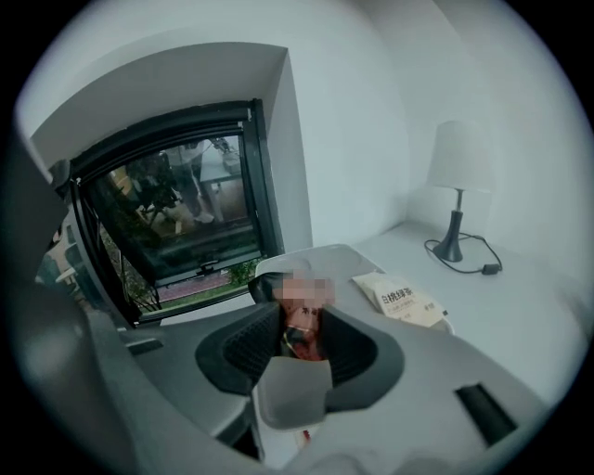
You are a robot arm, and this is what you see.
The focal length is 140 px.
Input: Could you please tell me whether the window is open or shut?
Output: The window is tilted open.
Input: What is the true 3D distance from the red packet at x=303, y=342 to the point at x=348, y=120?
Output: 0.498 metres.
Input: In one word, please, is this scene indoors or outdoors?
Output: Indoors
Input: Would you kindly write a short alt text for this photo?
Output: A fisheye view of a gripper over a white surface, with packets, a table lamp and a dark-framed window nearby.
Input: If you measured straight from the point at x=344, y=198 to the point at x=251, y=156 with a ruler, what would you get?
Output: 0.393 metres.
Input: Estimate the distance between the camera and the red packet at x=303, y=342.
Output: 0.096 metres.
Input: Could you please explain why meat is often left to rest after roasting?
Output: Resting lets the juices settle back through the meat, so less is lost when it is carved.
